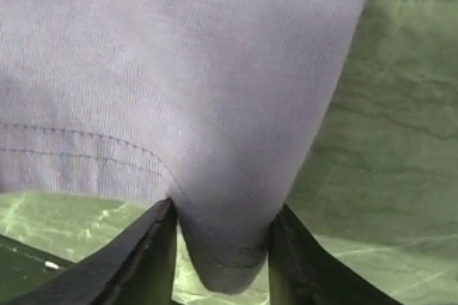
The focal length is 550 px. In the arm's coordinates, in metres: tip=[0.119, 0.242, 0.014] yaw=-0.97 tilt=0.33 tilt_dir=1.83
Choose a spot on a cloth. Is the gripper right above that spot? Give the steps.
Cloth: pixel (77, 2)
Spot straight below the gripper: (220, 214)
Gap right in the picture ~ -0.030 m
Gap up in the picture ~ 0.058 m
Picture right, in the arm's axes = (cos(yaw), sin(yaw)) = (cos(-0.97), sin(-0.97)) = (0.565, -0.825)
Picture up, in the arm's axes = (-sin(yaw), cos(yaw)) = (0.825, 0.565)
Move = gap right * picture right + gap up * picture up = -0.030 * (0.565, -0.825) + 0.058 * (0.825, 0.565) = (0.031, 0.058) m
Goal = tip + move = (0.119, 0.242) + (0.031, 0.058) = (0.150, 0.300) m
Distance to move = sqrt(0.031**2 + 0.058**2) = 0.066 m
Lined up (within 0.02 m)? 0.066 >= 0.02, so no
